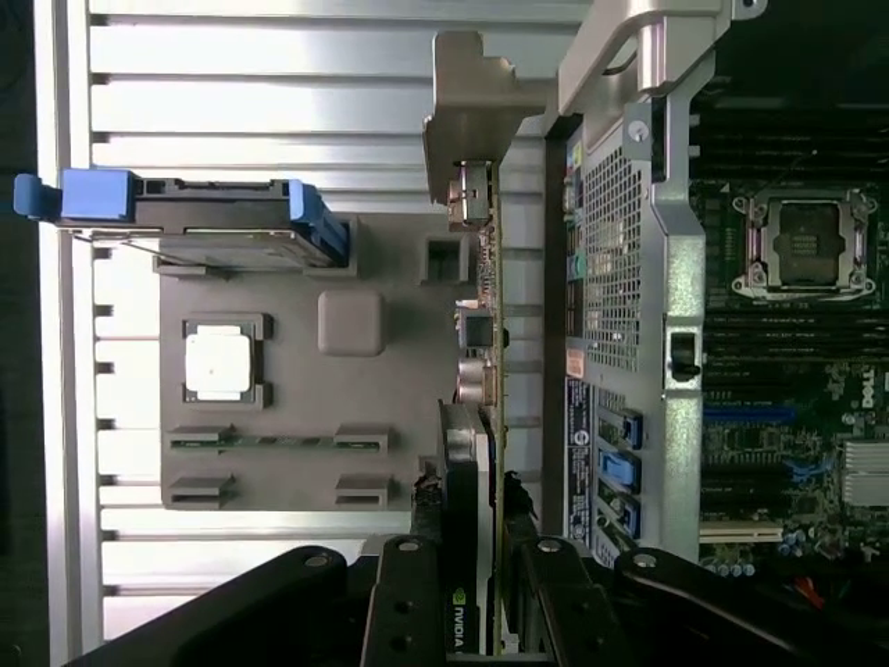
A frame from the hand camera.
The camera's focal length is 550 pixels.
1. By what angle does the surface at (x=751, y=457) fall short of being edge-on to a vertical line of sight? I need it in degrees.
88
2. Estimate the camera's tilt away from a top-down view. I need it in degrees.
1
